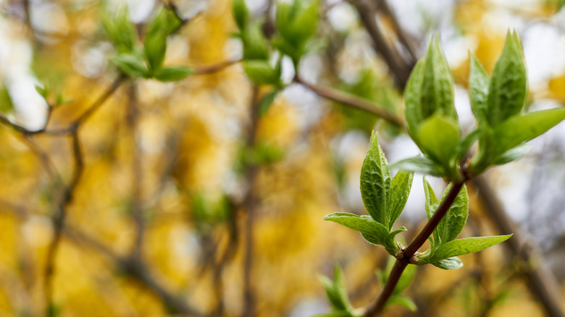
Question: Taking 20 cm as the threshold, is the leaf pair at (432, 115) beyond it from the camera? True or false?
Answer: false

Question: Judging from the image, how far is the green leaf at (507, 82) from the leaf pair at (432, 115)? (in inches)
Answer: My estimate is 0.7 in.

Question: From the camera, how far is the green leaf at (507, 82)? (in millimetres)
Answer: The depth is 132 mm.

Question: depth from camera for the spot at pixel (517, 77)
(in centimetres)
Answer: It's 13.1 cm away.

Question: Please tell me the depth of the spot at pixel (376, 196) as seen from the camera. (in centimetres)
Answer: Its depth is about 14.4 cm.

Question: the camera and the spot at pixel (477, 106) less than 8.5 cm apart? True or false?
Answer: false

